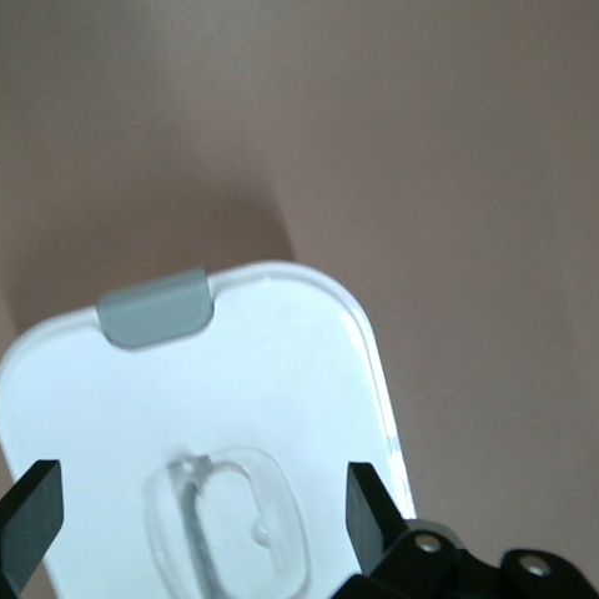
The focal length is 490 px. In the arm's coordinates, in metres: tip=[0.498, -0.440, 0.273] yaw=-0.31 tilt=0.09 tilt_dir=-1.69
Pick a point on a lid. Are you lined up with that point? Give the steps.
Lid: pixel (204, 406)
Spot straight below the gripper: (213, 375)
Error right in the picture ~ -0.007 m
Error up in the picture ~ -0.019 m
Picture right, in the arm's axes = (cos(yaw), sin(yaw)) = (cos(-0.31), sin(-0.31)) = (0.952, -0.305)
Picture up, in the arm's axes = (-sin(yaw), cos(yaw)) = (0.305, 0.952)
Move = error right * picture right + error up * picture up = -0.007 * (0.952, -0.305) + (-0.019) * (0.305, 0.952) = (-0.012, -0.016) m
Target = tip + move = (0.498, -0.440) + (-0.012, -0.016) = (0.486, -0.456) m
Distance to move = sqrt((-0.012)**2 + (-0.016)**2) = 0.02000 m
Lined up (within 0.02 m)? 0.02000 >= 0.02, so no
